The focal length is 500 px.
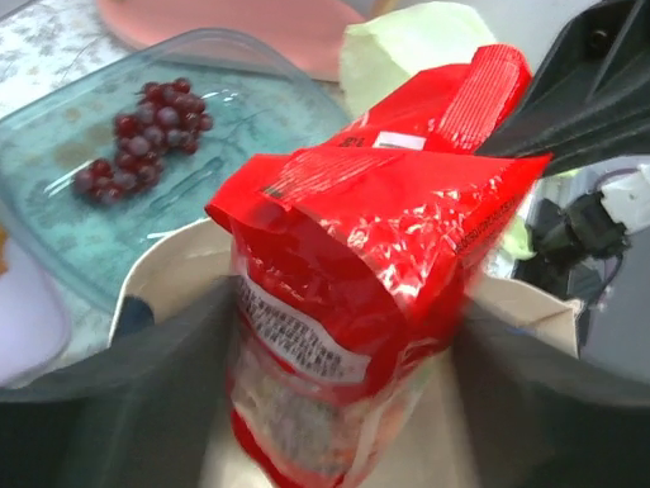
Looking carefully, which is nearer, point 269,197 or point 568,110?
point 269,197

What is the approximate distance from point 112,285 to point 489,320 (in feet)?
1.475

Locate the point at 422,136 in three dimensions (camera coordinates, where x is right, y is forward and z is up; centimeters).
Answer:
(3.0, 15.0, 3.3)

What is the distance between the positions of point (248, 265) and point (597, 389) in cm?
7.9

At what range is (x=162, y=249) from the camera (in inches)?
10.44

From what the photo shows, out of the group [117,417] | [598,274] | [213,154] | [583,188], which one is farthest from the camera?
[583,188]

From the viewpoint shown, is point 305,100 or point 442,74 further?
point 305,100

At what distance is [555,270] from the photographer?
0.703m

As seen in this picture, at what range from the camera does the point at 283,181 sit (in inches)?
4.63

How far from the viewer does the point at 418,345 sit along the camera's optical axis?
0.358 feet

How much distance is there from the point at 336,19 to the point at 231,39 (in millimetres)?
233

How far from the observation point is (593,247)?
2.061 feet

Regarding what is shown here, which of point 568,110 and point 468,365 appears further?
point 568,110

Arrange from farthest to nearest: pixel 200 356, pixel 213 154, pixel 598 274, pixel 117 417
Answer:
pixel 598 274, pixel 213 154, pixel 200 356, pixel 117 417

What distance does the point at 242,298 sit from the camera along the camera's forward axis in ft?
0.418

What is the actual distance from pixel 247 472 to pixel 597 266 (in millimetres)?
589

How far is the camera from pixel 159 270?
0.269m

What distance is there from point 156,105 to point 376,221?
47.7cm

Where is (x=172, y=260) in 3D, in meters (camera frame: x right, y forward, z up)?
(-0.083, 0.276, -0.009)

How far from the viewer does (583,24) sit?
6.69 inches

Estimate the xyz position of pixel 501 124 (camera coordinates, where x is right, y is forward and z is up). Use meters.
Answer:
(0.055, 0.153, 0.037)

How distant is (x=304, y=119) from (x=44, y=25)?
0.333 m

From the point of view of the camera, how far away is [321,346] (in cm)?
11.4
